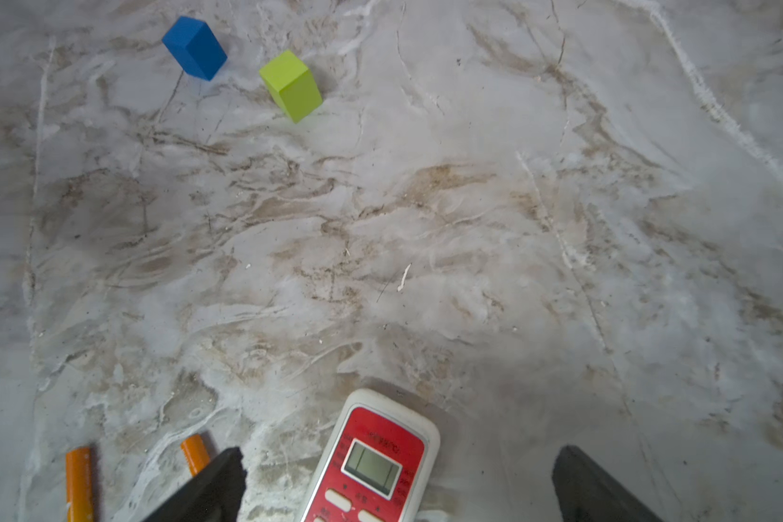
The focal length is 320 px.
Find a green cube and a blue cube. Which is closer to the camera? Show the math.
Green cube: at (286, 76), depth ≈ 23.8 cm
Blue cube: at (191, 42), depth ≈ 26.5 cm
Comparison: 23.8 < 26.5
Closer: green cube
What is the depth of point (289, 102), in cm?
24.6
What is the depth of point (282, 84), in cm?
23.6
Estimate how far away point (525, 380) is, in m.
0.18
